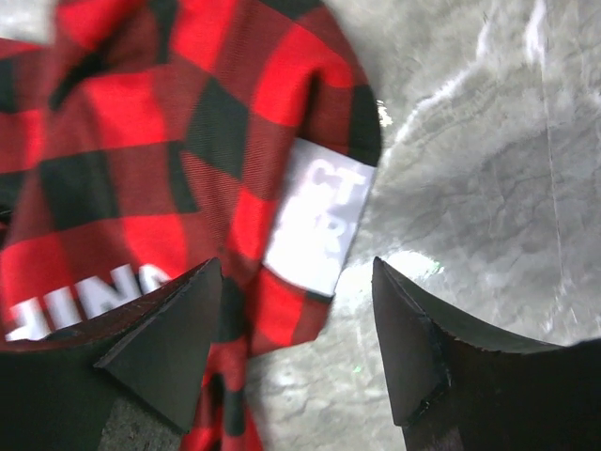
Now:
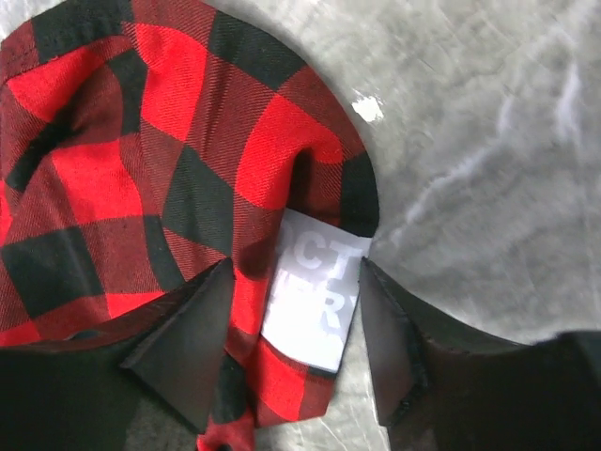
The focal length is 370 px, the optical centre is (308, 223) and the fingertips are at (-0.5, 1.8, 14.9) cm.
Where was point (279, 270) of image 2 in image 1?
[287, 198]
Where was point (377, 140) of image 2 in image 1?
[374, 66]
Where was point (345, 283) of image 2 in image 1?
[347, 209]
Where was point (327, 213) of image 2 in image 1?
[335, 142]
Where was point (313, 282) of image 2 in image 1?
[318, 208]
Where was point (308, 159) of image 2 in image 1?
[318, 89]
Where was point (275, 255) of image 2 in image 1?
[284, 182]
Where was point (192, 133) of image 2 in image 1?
[216, 63]
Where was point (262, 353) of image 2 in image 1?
[263, 280]
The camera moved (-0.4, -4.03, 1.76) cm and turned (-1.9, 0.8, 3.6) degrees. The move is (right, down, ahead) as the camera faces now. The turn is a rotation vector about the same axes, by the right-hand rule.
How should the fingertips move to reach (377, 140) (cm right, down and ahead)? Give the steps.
In image 1: (374, 66)
Lens distortion: small
Corrected for the turn = (374, 66) rotated by (1.9, -0.8, -3.6) degrees = (359, 48)
Parallax in y = 48 - 140 = -92 px
Pixels from centre = 48 - 223 = -175 px
Depth = (focal length * move down - pixels from centre * move ahead) / parallax = (370 * (-4.03) - (-175) * 1.76) / (-92) = (-1491.1 - (-308)) / (-92) = -1183.1 / (-92) = 12.9 cm
Right of the camera = (x - centre x) * depth / focal length = (377 - 308) * 12.9 / 370 = 2.4 cm
Down from the camera = (y - centre y) * depth / focal length = (140 - 223) * 12.9 / 370 = -2.9 cm
Offset = (right, down, depth) - fingertips = (2.4, -2.9, 12.9) - (-0.5, 1.8, 14.9) = (2.9, -4.7, -2.0) cm
Between the fingers? no
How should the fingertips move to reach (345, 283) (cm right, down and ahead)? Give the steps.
In image 1: (347, 209)
Lens distortion: small
Corrected for the turn = (347, 209) rotated by (1.9, -0.8, -3.6) degrees = (341, 194)
Parallax in y = 194 - 283 = -89 px
Pixels from centre = 194 - 223 = -29 px
Depth = (focal length * move down - pixels from centre * move ahead) / parallax = (370 * (-4.03) - (-29) * 1.76) / (-89) = (-1491.1 - (-51.04)) / (-89) = -1440.06 / (-89) = 16.2 cm
Right of the camera = (x - centre x) * depth / focal length = (345 - 308) * 16.2 / 370 = 1.6 cm
Down from the camera = (y - centre y) * depth / focal length = (283 - 223) * 16.2 / 370 = 2.6 cm
Offset = (right, down, depth) - fingertips = (1.6, 2.6, 16.2) - (-0.5, 1.8, 14.9) = (2.1, 0.8, 1.3) cm
Between the fingers? maybe
